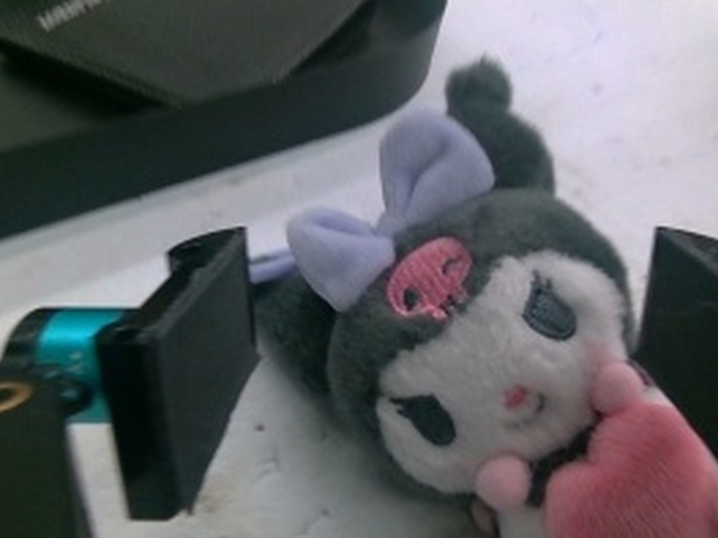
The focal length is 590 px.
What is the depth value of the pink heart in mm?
96 mm.
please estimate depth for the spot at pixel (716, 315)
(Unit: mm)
83 mm.
